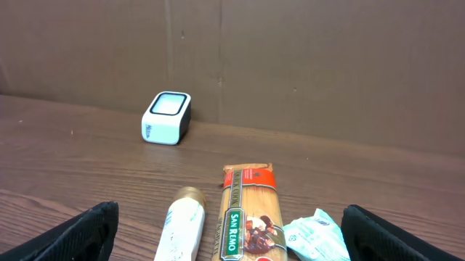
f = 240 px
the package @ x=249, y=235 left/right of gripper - Right.
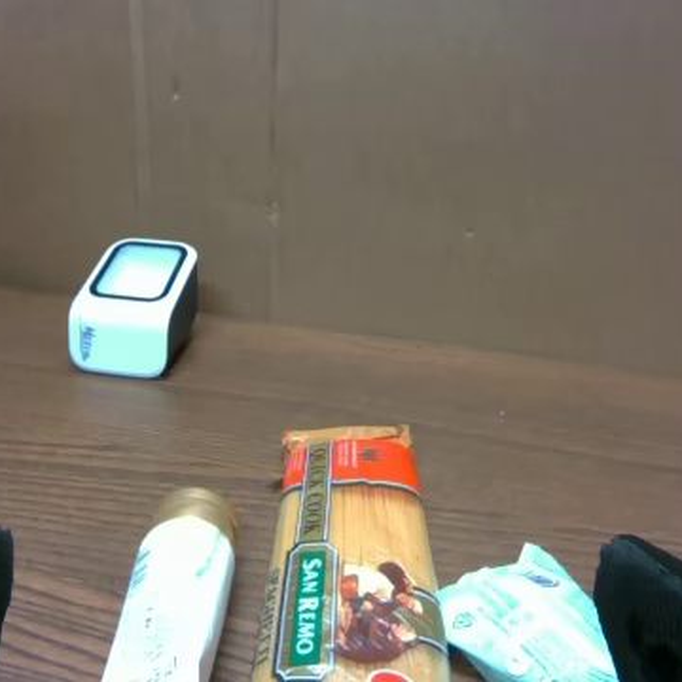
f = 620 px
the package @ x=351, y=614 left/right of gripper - Right.
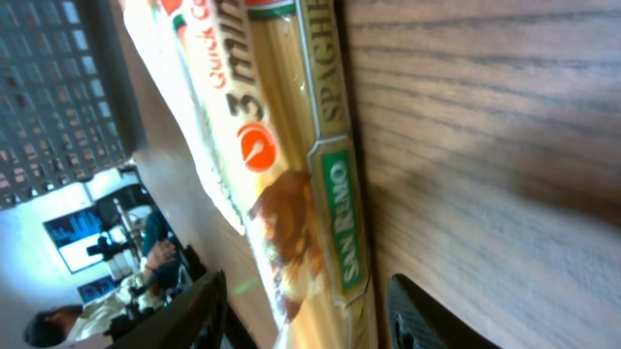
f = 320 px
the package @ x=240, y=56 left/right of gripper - Left.
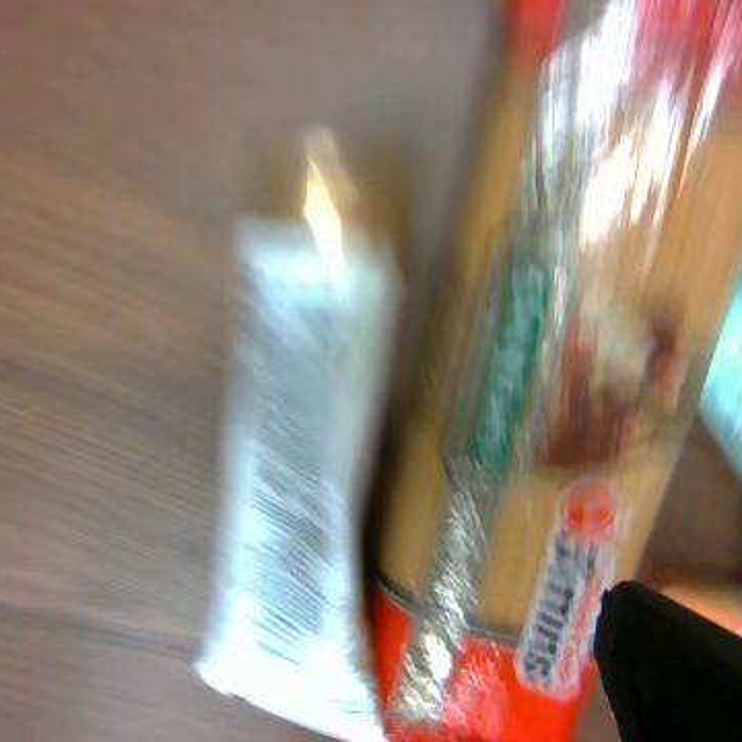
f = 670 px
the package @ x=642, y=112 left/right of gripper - Right.
